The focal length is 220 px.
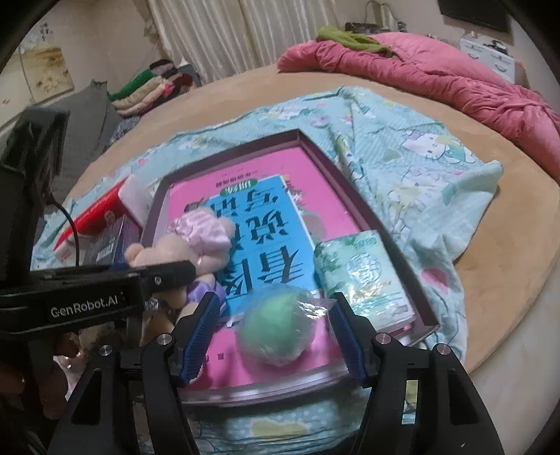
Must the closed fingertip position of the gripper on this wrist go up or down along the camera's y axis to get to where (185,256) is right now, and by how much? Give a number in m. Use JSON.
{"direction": "up", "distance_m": 0.023}

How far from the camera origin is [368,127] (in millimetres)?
290

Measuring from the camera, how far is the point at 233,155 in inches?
11.76

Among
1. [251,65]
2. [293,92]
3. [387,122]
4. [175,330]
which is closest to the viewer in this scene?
[175,330]

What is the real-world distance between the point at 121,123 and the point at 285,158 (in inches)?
65.77

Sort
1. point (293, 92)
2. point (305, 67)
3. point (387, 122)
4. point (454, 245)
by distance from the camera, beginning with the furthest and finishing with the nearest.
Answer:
point (305, 67)
point (293, 92)
point (387, 122)
point (454, 245)

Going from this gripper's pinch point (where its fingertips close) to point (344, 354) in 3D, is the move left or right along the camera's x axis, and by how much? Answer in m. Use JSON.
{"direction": "right", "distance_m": 0.030}

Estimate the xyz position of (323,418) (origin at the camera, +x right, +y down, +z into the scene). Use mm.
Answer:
(30, 113, 100)

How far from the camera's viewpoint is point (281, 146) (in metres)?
0.299

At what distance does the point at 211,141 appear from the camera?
414 millimetres

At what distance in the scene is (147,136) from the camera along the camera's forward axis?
0.669m

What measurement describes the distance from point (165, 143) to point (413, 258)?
2.054ft

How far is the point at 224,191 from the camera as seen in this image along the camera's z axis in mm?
272

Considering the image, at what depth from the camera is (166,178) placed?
292 mm

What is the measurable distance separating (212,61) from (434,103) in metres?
2.567

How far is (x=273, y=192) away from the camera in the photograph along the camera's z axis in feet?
0.814

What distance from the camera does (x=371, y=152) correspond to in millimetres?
257

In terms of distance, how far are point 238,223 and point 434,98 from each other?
0.611 metres

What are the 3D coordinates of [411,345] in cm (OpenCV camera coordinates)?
(7.7, 6.1, 9.5)

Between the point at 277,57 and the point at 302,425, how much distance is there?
3.047m

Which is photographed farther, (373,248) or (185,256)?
(185,256)

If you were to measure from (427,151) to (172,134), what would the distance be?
656mm

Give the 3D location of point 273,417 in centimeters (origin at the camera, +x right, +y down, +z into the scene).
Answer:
(-0.2, 11.6, 10.6)

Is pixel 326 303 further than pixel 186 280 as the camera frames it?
No

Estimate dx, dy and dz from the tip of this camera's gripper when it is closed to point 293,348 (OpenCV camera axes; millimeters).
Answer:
(9, 24, -20)

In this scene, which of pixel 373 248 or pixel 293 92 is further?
pixel 293 92

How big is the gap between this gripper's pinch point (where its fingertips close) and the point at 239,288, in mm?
60
